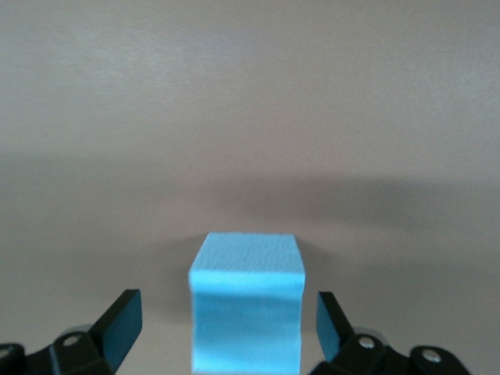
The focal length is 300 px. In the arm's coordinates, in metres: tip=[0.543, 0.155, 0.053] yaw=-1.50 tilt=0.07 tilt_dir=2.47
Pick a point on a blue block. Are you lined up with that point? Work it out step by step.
Blue block: pixel (246, 306)
Going straight down, the gripper lands at: (232, 298)
Offset right in the picture ≈ 0.009 m
Offset up in the picture ≈ 0.002 m
Picture right, in the arm's axes = (cos(yaw), sin(yaw)) = (cos(-1.50), sin(-1.50)) = (0.071, -0.997)
Picture up, in the arm's axes = (-sin(yaw), cos(yaw)) = (0.997, 0.071)
Move = offset right * picture right + offset up * picture up = 0.009 * (0.071, -0.997) + 0.002 * (0.997, 0.071) = (0.003, -0.009) m
Goal = tip + move = (0.543, 0.155) + (0.003, -0.009) = (0.546, 0.146) m
Length of the move = sqrt(0.003^2 + (-0.009)^2) = 0.009 m
Lined up (within 0.02 m)? 0.009 < 0.02, so yes
